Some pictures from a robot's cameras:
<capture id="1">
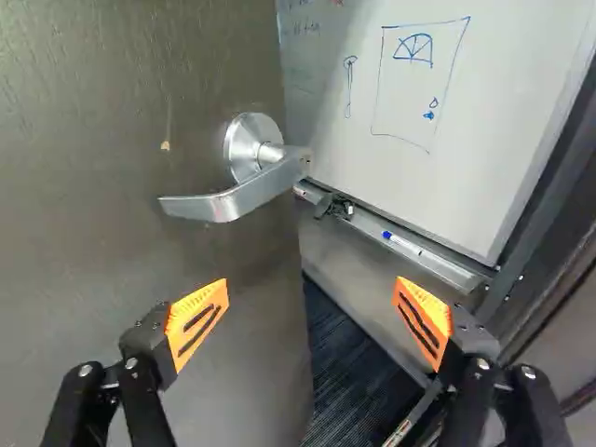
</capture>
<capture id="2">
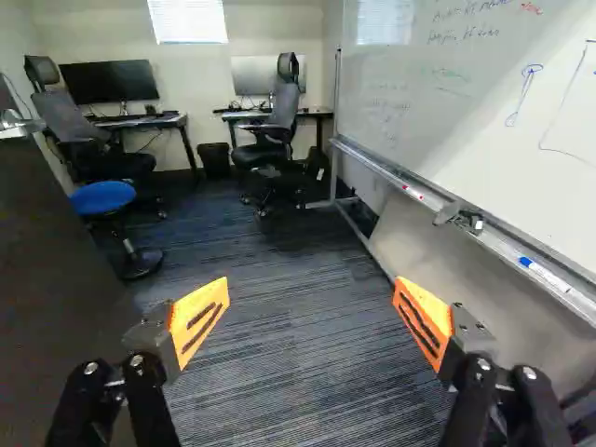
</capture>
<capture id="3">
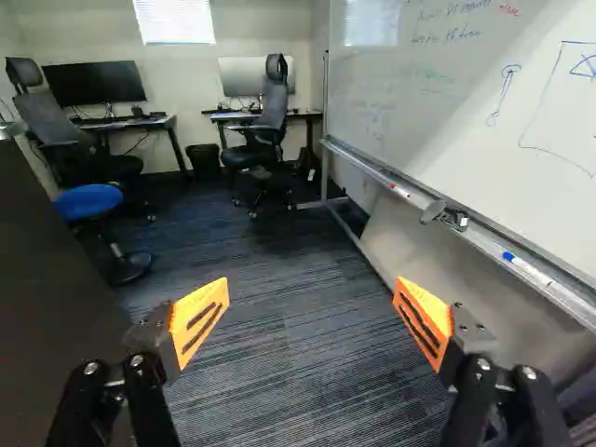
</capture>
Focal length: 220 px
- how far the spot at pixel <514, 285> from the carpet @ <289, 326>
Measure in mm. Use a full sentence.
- The distance separating the spot at pixel <514, 285> and the carpet @ <289, 326> is roughly 950 mm.
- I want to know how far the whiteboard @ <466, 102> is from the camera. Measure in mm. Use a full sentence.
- The distance between the lens and the whiteboard @ <466, 102> is 672 mm.
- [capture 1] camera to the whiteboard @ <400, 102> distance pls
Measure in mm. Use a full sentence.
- The camera's distance to the whiteboard @ <400, 102> comes out to 519 mm.
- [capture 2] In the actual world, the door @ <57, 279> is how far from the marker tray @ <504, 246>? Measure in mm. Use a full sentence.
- In the real scene, the door @ <57, 279> and the marker tray @ <504, 246> are separated by 1287 mm, point to point.
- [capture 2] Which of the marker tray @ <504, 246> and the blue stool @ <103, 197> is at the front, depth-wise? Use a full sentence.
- Of the two, the marker tray @ <504, 246> and the blue stool @ <103, 197>, the one nearest the camera is the marker tray.
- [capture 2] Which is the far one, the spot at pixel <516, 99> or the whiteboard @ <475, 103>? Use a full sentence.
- Between the spot at pixel <516, 99> and the whiteboard @ <475, 103>, the one lying at greater depth is the whiteboard @ <475, 103>.
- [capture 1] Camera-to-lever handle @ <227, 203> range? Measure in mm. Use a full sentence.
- The estimated depth of the lever handle @ <227, 203> from the camera is 175 mm.
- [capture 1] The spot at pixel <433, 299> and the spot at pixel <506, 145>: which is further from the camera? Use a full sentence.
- Between the spot at pixel <433, 299> and the spot at pixel <506, 145>, the greater distance from the camera belongs to the spot at pixel <506, 145>.
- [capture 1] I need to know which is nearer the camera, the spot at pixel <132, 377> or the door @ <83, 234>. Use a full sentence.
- Between the spot at pixel <132, 377> and the door @ <83, 234>, the lens is nearest to the spot at pixel <132, 377>.
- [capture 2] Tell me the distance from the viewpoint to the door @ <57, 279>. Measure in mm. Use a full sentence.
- The door @ <57, 279> sits 611 mm from the camera.
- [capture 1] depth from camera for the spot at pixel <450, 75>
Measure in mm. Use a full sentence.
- Seen from the camera, the spot at pixel <450, 75> lies at a depth of 420 mm.
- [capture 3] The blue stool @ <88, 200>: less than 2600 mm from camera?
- Yes
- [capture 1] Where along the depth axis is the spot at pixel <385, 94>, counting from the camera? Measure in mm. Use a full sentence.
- The camera's distance to the spot at pixel <385, 94> comes out to 539 mm.
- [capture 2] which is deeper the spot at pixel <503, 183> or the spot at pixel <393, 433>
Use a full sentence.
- Looking at the spot at pixel <503, 183> and the spot at pixel <393, 433>, the one further back is the spot at pixel <393, 433>.
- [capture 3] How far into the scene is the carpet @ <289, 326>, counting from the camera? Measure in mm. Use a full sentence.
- Relative to the camera, the carpet @ <289, 326> sits at a depth of 1166 mm.
